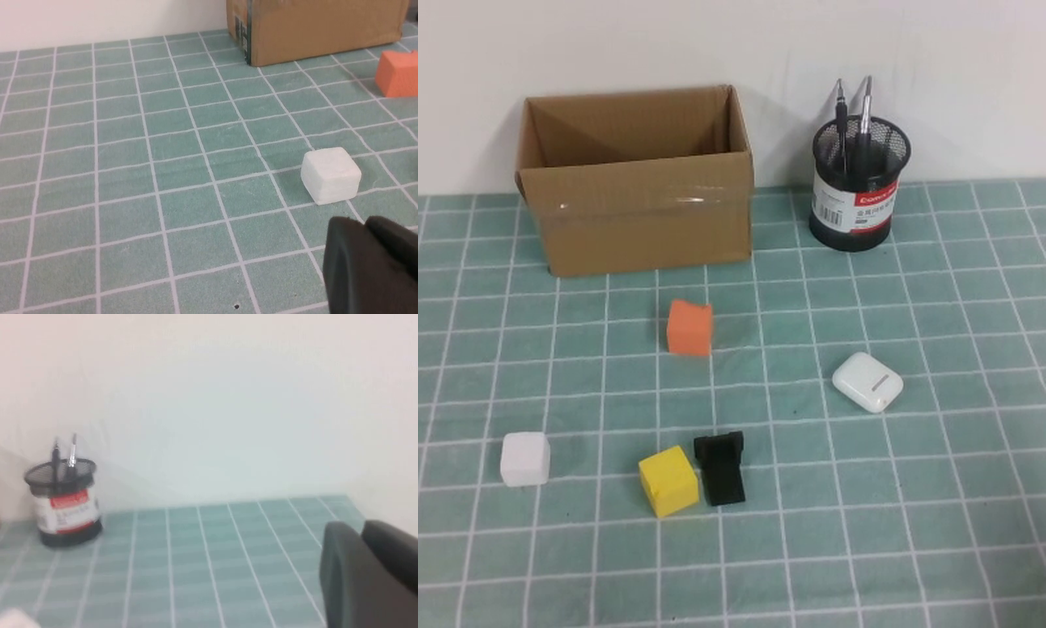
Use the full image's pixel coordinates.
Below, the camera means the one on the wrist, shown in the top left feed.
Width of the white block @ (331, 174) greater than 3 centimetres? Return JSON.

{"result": true}

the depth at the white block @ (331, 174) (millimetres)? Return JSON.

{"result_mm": 306}

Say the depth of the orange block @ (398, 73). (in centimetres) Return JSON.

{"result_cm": 41.1}

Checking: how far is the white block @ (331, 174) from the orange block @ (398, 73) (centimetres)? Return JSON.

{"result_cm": 17.7}

